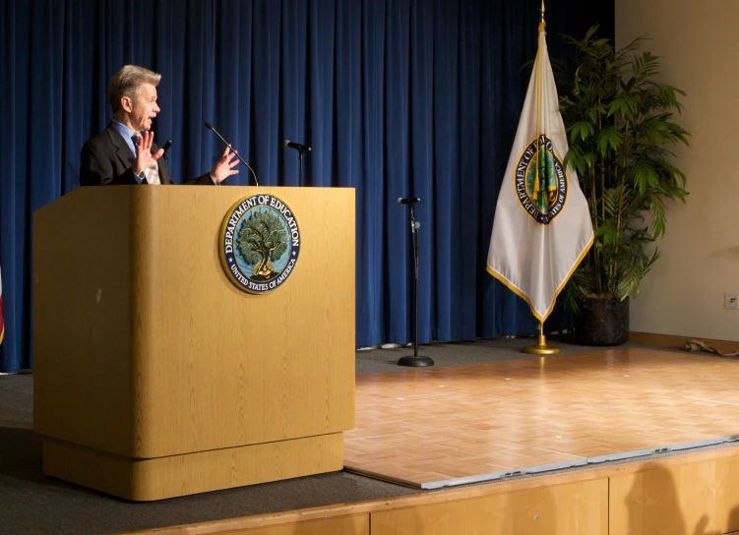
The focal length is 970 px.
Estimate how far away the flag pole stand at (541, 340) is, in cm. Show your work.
Edges: (542, 322), (523, 352)
True size ≈ 23.3 cm
Apparent size = sqrt((542 - 523)^2 + (352 - 322)^2) = 36 px
Depth = focal length * true size / apparent size = 970 * 23.3 / 36 = 627.8 cm
